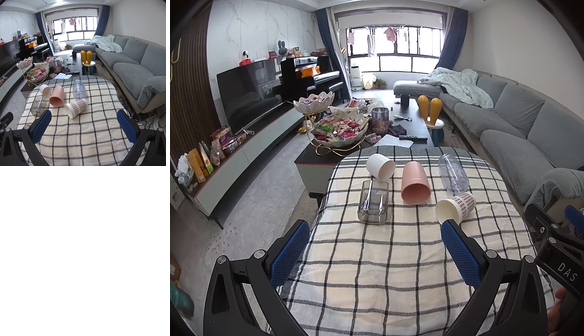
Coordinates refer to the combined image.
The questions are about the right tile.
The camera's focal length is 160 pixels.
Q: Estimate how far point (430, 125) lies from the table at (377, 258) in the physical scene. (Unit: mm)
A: 1351
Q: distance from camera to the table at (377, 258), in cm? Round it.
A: 30
